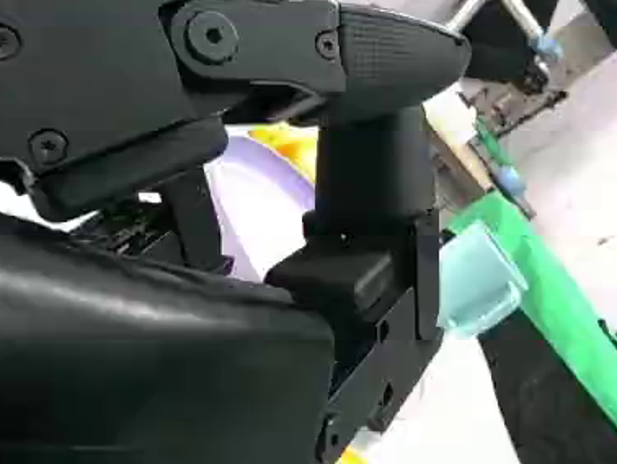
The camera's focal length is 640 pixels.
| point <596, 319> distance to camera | 1.09 m |
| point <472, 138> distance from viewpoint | 2.27 m |
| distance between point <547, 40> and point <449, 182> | 0.76 m |
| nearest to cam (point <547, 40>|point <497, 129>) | point <547, 40> |
